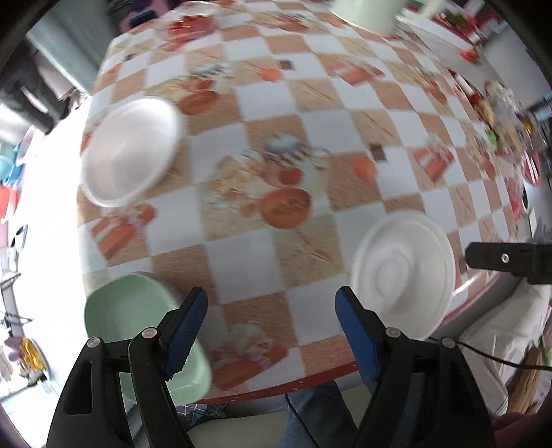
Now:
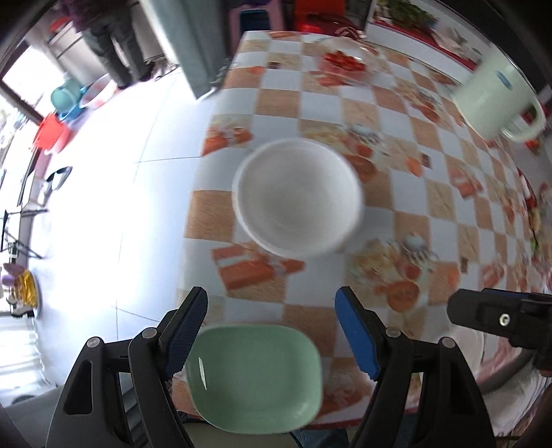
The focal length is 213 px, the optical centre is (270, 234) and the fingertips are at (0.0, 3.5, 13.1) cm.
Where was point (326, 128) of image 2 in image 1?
[168, 84]
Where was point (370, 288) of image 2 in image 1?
[234, 211]
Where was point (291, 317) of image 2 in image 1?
[159, 269]
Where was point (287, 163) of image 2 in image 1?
[120, 130]
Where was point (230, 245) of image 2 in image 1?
[100, 219]
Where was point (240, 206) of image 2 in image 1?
[87, 183]
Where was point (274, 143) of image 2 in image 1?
[106, 121]
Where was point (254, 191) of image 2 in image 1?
[101, 165]
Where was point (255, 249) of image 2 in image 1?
[118, 215]
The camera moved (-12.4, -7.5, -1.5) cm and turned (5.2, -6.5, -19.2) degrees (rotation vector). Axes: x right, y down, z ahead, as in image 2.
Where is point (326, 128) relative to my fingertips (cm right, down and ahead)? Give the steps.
Match in image 1: (168, 84)
Lens distortion: too large to triangulate
Depth: about 26.7 cm
Right of the camera: about 8.0 cm
Down from the camera: about -14.9 cm
Offset = (right, down, depth) - fingertips = (8.0, -14.9, 26.7) - (0.0, 3.5, 13.1) = (8.0, -18.4, 13.6) cm
Between the fingers? no
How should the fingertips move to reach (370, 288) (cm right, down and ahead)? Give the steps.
Match in image 1: (234, 211)
Lens distortion: too large to triangulate
Depth: about 22.6 cm
Right of the camera: about 11.8 cm
Down from the camera: about 6.5 cm
Offset = (right, down, depth) - fingertips = (11.8, 6.5, 22.6) - (0.0, 3.5, 13.1) = (11.8, 3.0, 9.5) cm
Between the fingers? no
